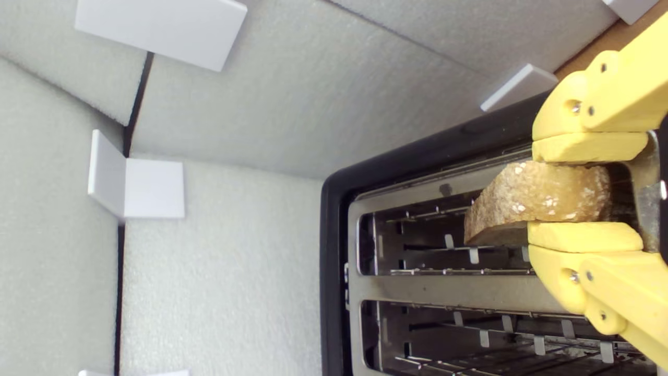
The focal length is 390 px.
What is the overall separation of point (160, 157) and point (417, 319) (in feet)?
1.121

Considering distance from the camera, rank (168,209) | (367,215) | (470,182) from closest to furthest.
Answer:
1. (470,182)
2. (367,215)
3. (168,209)

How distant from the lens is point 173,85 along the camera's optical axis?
1.295 feet

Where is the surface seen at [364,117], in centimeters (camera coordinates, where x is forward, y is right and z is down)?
(49.0, 5.3, -9.7)

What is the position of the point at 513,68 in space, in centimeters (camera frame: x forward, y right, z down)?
(47.4, 23.2, -15.2)

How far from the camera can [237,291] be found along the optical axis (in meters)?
0.417

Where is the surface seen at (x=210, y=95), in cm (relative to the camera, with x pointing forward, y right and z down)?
(41.4, -12.0, -10.4)

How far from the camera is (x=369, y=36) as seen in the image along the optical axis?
39.3 cm

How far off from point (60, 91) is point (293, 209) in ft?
0.927

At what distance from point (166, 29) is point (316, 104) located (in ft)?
0.579

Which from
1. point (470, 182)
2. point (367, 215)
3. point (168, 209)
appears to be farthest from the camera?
point (168, 209)

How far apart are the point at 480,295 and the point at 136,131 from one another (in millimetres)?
387

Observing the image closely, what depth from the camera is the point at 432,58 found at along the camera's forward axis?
0.434 m

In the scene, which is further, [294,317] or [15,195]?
[294,317]

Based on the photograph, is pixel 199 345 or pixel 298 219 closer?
pixel 199 345

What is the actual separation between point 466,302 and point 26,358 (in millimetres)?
287

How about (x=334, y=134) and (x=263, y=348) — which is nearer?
(x=263, y=348)

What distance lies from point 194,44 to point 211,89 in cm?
5.5

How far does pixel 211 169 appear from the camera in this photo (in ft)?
1.600

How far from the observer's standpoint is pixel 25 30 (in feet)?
1.032

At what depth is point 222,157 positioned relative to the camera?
49.3 cm

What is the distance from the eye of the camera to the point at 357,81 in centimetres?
43.8

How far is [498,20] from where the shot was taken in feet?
1.342
